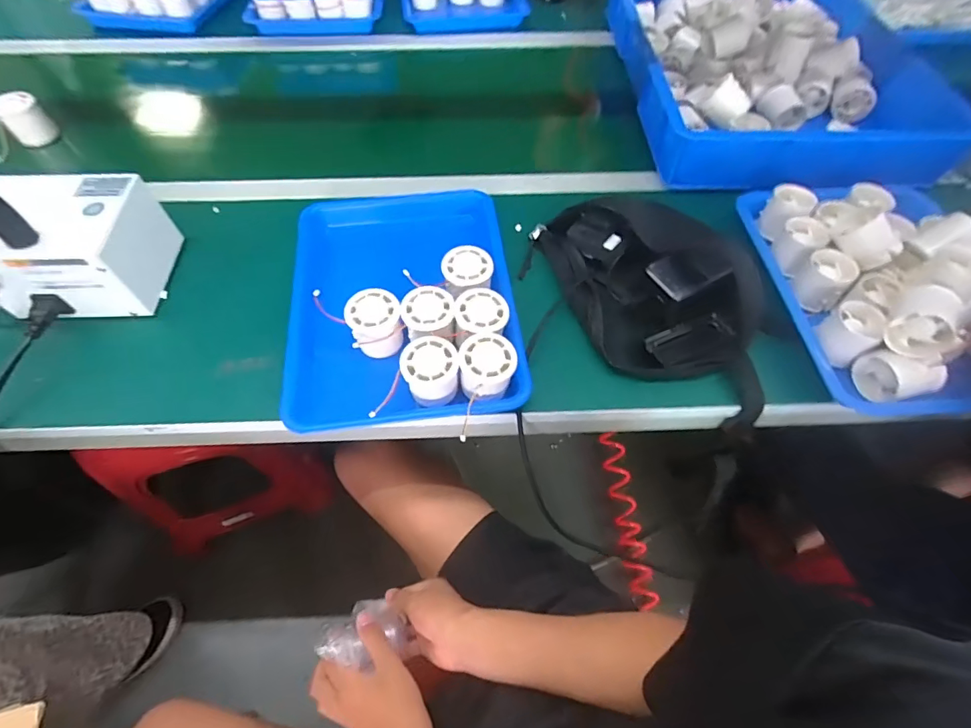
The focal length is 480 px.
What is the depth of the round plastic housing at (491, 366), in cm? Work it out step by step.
Opposite edges: (488, 333), (488, 399)
Actual size ≈ 6.9 cm
Size in pixels = 399 - 333 = 66 px
Distance = focal length * actual size / size in pixels = 480 * 6.9 / 66 = 50.2 cm
